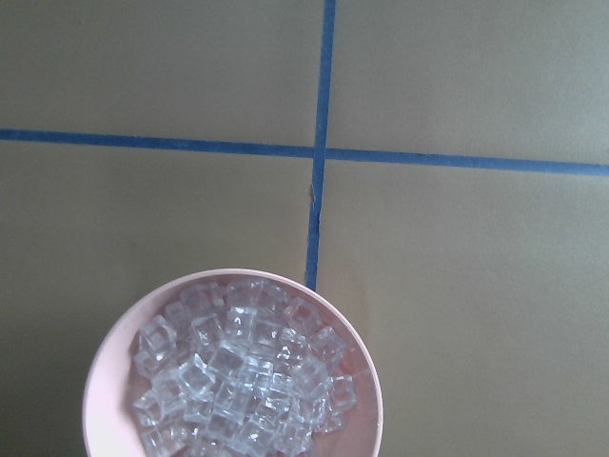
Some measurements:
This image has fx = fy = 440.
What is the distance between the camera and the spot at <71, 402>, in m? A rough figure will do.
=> Around 0.39 meters.
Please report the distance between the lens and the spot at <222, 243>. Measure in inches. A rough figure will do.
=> About 15 inches from the camera.
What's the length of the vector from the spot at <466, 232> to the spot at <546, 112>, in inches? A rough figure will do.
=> approx 5 inches
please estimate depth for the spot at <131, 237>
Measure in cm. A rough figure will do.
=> About 39 centimeters.
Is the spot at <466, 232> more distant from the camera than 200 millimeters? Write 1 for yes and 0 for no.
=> 1
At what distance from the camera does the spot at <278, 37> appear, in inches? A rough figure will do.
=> Close to 15 inches.
